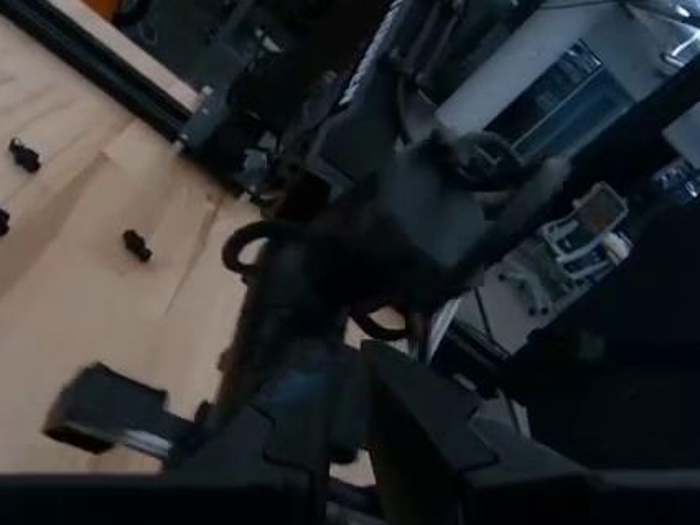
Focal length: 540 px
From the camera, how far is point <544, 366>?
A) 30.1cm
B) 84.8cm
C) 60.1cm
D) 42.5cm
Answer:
B) 84.8cm
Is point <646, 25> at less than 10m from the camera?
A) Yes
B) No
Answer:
A) Yes
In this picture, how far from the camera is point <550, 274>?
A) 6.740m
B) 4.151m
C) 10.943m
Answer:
B) 4.151m
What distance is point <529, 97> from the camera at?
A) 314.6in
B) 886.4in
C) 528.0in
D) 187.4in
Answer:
D) 187.4in
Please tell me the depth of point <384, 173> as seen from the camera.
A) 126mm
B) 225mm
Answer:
B) 225mm
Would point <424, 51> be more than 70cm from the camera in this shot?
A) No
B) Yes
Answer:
A) No
